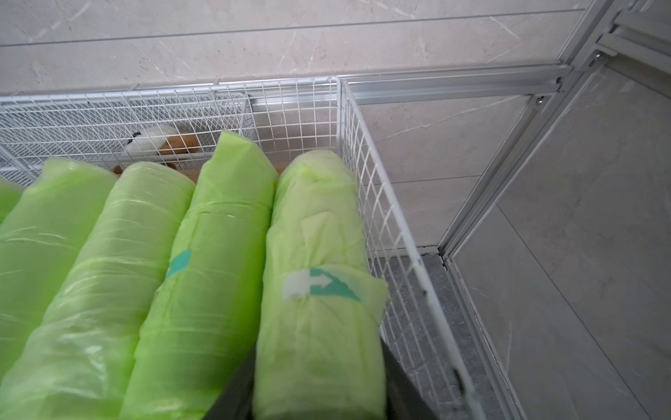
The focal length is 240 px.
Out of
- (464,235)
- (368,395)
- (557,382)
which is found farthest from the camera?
(464,235)

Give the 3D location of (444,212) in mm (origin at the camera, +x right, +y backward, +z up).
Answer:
(289, -557, -4)

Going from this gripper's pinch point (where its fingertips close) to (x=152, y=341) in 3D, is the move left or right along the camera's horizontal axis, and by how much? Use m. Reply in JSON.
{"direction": "left", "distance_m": 0.067}

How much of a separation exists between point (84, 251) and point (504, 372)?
2.232 feet

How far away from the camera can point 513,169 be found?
430 mm

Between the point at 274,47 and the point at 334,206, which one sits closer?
the point at 334,206

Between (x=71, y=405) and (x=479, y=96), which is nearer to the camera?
(x=71, y=405)

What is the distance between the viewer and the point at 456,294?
56.5 cm

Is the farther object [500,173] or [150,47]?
[500,173]

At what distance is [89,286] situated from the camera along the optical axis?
0.104 m

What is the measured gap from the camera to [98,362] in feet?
0.292

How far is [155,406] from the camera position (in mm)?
79

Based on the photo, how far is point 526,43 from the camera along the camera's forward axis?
1.007 feet

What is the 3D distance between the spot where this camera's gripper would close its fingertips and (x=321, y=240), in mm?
39

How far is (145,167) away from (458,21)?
1.187 feet

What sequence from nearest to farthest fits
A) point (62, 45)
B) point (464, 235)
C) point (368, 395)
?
point (368, 395) → point (62, 45) → point (464, 235)

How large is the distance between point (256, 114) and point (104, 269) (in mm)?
270

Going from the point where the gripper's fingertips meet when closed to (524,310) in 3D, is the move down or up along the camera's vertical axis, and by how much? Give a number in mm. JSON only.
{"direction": "down", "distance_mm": 128}

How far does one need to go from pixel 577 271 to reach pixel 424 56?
1.218ft

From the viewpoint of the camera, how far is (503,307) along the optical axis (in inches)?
19.42

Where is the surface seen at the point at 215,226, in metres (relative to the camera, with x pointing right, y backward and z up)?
(-0.056, -0.121, -0.008)

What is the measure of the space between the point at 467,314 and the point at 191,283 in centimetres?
61.5

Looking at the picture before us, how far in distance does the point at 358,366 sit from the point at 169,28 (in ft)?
1.181

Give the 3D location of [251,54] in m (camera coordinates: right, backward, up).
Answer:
(-0.089, -0.292, 0.181)

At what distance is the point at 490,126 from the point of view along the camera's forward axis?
39.8 centimetres

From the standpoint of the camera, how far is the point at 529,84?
0.317 m

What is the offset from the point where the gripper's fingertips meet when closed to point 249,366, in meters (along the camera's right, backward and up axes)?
(-0.024, 0.022, 0.005)
